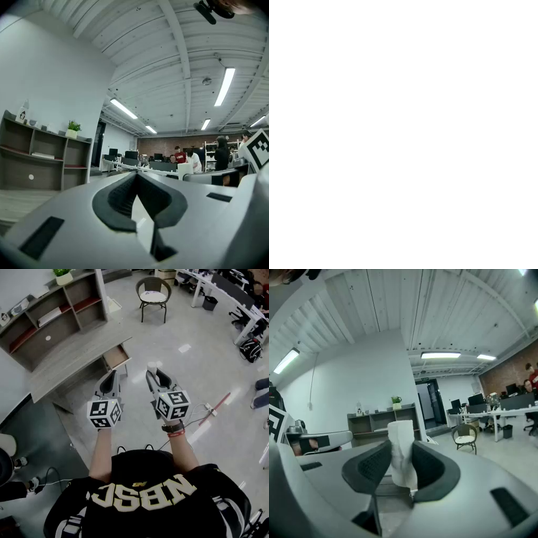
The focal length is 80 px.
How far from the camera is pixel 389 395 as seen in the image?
1.098 m

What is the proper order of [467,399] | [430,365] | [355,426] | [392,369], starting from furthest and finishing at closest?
[467,399] > [430,365] > [392,369] > [355,426]

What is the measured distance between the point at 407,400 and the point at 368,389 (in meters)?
0.570

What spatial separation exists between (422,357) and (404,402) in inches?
54.79

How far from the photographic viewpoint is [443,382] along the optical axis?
390.8 cm

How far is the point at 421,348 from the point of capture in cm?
203.1

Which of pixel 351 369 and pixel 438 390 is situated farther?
pixel 438 390

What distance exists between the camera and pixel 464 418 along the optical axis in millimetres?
2546

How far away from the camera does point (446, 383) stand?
12.812 feet

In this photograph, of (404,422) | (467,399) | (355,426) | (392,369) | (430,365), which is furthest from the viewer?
(467,399)

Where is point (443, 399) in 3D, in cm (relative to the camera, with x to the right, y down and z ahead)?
(198.5, -19.5, 379.4)

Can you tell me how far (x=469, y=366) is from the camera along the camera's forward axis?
303.4 centimetres

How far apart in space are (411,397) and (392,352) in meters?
0.823

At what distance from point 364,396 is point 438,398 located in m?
3.666

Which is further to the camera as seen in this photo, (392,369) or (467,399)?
(467,399)

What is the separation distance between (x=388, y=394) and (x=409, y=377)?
0.393 meters

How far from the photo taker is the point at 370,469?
64mm

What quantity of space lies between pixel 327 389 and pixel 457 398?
4873 mm

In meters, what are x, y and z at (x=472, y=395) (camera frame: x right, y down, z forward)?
(2.137, -0.216, 2.100)

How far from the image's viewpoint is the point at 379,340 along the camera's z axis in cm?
125.0

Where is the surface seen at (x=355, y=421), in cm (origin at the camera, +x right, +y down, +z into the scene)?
(-66.0, 25.4, 101.5)

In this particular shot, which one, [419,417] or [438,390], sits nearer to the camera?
[419,417]

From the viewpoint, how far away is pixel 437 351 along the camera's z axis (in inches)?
86.30
